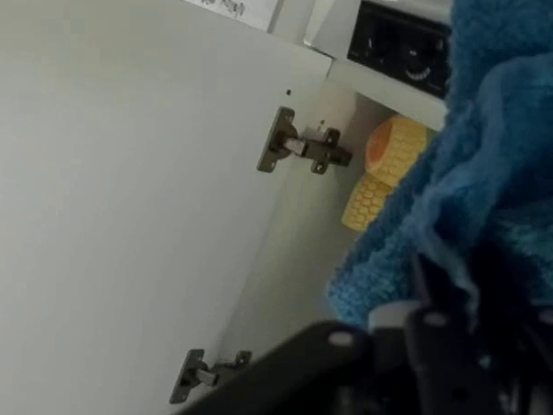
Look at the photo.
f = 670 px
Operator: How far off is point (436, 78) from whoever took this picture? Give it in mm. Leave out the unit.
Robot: 481
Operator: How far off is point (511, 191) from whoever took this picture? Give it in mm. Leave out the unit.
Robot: 143
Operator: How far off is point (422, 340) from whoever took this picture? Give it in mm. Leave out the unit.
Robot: 116
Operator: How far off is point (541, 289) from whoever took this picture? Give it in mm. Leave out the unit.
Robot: 138
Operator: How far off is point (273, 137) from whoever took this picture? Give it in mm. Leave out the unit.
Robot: 653
